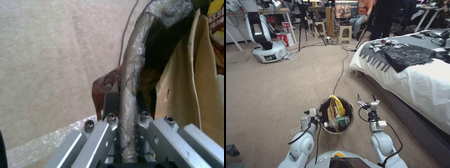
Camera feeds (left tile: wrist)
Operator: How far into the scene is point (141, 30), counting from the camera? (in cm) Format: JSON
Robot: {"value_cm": 12.3}
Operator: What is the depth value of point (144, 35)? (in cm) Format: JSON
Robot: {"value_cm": 12.3}
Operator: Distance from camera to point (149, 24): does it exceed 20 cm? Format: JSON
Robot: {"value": false}
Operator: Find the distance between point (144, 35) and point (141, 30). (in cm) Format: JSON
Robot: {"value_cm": 0.5}
